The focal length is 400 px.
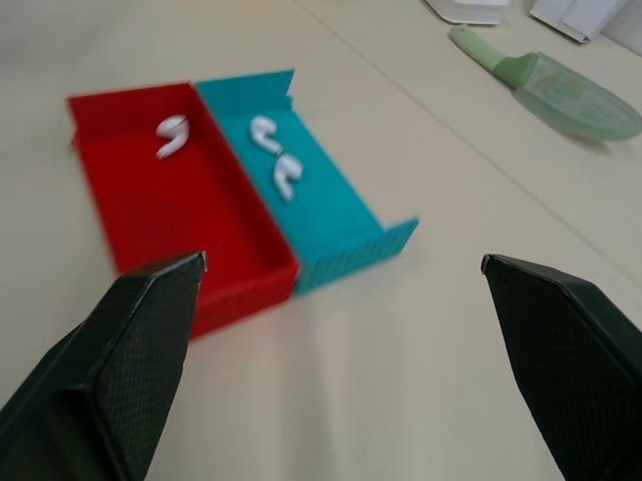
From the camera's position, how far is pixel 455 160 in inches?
14.63

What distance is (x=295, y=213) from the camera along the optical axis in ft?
0.90

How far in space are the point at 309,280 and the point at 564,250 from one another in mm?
234

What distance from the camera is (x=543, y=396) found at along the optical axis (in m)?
0.07

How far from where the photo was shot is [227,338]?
0.21 m

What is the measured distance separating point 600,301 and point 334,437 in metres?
0.16

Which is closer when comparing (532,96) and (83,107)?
(83,107)

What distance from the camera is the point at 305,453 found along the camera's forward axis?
7.37 inches

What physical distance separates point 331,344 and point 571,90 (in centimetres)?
41.8

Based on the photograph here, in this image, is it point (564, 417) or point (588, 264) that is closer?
point (564, 417)

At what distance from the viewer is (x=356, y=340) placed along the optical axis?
22.8cm

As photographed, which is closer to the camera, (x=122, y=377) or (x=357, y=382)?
(x=122, y=377)

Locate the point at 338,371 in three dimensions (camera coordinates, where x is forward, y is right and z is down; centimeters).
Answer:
(21.5, 1.2, 7.2)

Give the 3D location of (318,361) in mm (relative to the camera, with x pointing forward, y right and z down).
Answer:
(216, 1, 67)

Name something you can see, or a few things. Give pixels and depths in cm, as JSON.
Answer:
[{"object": "earbuds", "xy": [265, 133], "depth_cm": 30.7}]

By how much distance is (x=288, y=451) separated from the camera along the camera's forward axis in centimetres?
18.6

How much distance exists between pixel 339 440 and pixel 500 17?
0.62 m

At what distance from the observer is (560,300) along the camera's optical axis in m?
0.07
